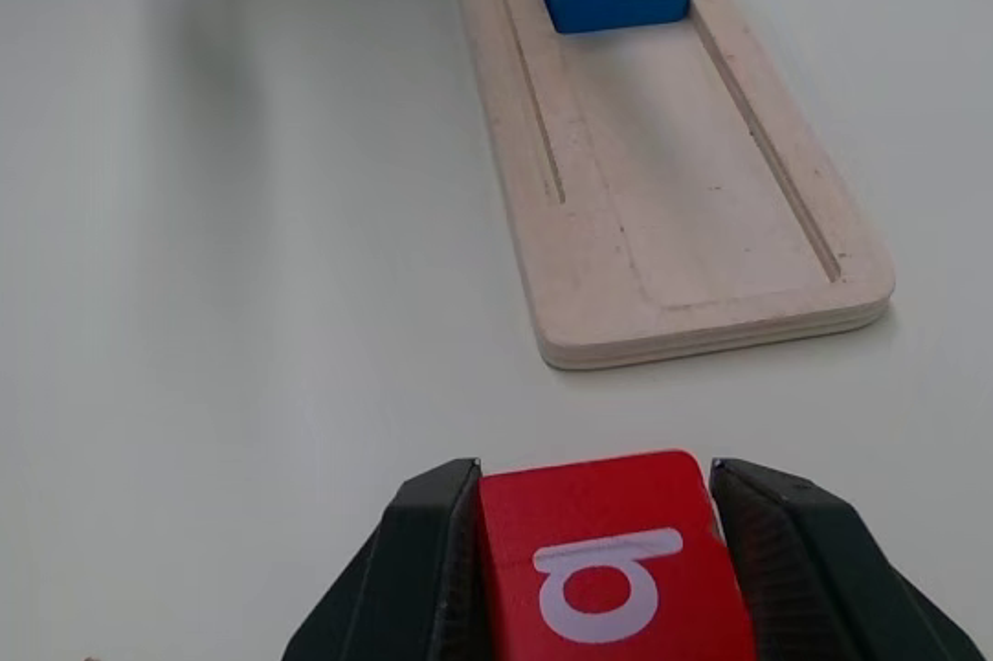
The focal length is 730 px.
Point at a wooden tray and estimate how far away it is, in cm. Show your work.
Position in the image: (689, 223)
Opposite edges: (504, 187), (801, 118)
Span in pixels = √((801 − 504)² + (187 − 118)²) = 305 px
Real span ≈ 5.8 cm
Distance from the camera = focal length × real span / span in pixels = 730 × 5.8 / 305 = 13.9 cm
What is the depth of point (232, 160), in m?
0.14
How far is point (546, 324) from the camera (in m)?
0.11
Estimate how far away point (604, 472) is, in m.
0.10
